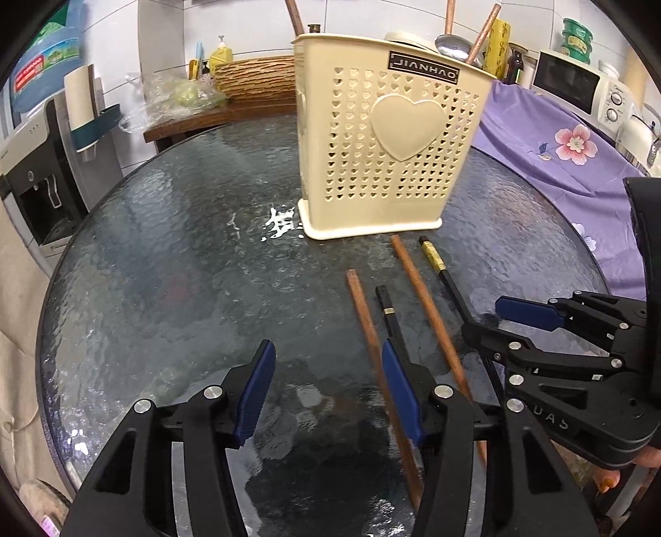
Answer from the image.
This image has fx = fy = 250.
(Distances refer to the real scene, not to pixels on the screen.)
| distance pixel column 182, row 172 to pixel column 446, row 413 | 39.0 centimeters |
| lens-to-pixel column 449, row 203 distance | 26.7 centimeters |
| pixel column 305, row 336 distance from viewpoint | 15.4 centimeters |
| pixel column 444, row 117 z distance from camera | 13.7 centimeters |
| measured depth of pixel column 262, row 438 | 11.2 centimeters |
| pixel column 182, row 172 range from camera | 29.5 centimeters |
